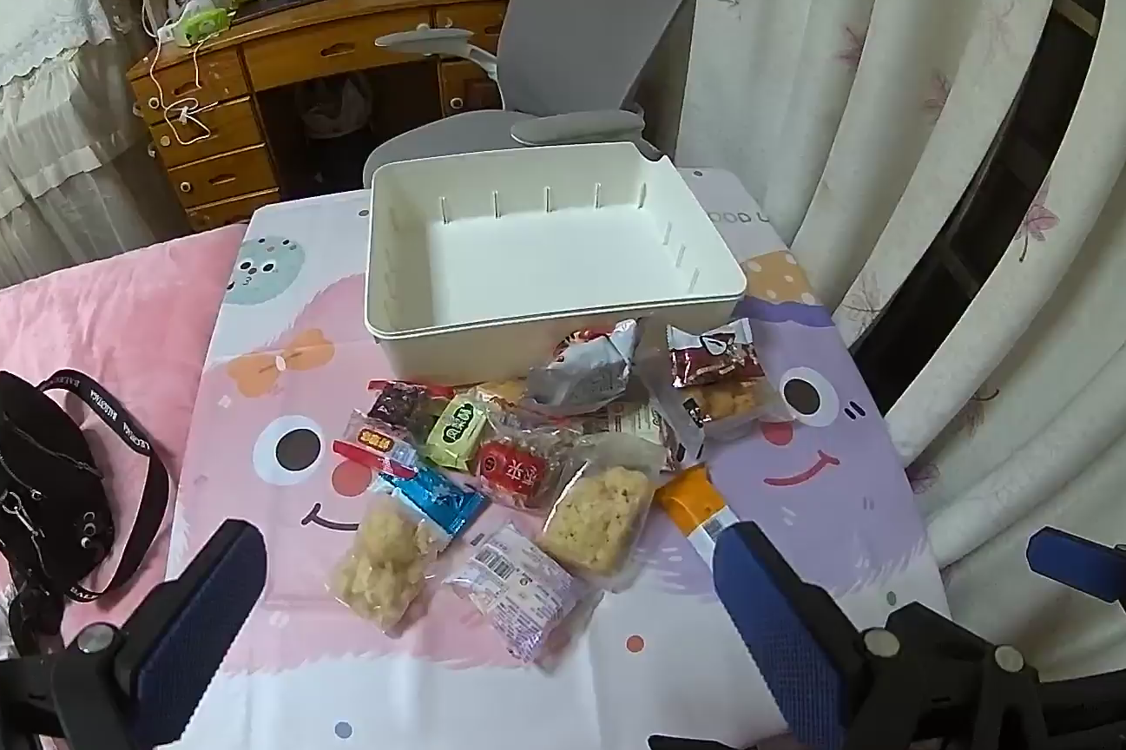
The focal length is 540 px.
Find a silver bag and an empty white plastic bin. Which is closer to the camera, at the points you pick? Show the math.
Silver bag: at (588, 372), depth ≈ 36.7 cm
Empty white plastic bin: at (694, 272), depth ≈ 50.4 cm
Comparison: 36.7 < 50.4
Answer: silver bag
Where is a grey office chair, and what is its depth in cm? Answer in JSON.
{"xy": [573, 29], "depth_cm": 86.0}
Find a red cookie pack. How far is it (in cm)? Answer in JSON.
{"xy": [718, 376], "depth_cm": 39.8}
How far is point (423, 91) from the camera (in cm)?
162.0
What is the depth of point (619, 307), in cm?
40.0
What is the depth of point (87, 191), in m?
1.160
